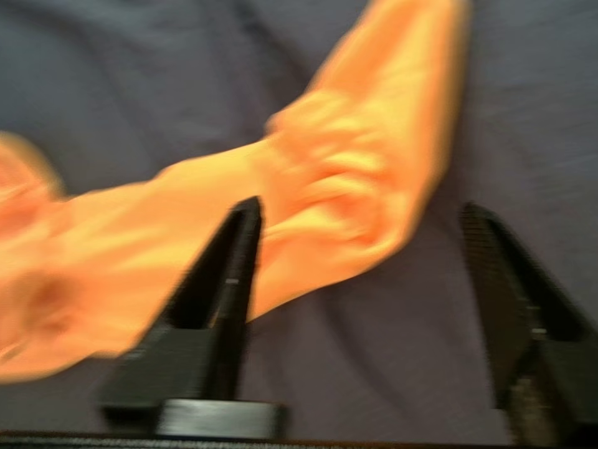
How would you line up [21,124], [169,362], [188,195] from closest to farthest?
[169,362]
[188,195]
[21,124]

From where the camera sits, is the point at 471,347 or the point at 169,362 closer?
the point at 169,362

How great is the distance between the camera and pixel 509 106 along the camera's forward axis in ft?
0.690

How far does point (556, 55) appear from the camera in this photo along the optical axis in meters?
0.205

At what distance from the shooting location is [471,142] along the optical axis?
0.216 meters

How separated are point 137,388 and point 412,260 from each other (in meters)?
0.176

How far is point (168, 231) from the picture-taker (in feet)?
0.875

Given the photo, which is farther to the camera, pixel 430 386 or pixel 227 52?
pixel 227 52

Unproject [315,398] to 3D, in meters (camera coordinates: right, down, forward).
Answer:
(0.010, 0.100, 0.232)

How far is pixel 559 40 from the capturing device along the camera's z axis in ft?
0.674

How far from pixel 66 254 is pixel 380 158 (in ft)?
0.712

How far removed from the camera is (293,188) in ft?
0.767

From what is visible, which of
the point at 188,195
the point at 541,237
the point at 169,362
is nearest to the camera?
the point at 169,362

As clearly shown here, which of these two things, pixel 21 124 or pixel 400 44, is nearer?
pixel 400 44

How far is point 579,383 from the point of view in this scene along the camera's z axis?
0.064 meters

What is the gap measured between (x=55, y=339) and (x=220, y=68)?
8.59 inches

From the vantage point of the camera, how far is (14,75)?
366 millimetres

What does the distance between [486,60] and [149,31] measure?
0.795 ft

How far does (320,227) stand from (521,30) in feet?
0.512

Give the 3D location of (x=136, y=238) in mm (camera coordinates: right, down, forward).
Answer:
(-107, 9, 274)

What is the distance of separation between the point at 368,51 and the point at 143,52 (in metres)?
0.180

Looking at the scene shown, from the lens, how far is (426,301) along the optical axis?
0.686 ft

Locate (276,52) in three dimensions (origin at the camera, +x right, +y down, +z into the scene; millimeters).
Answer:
(-15, -113, 265)
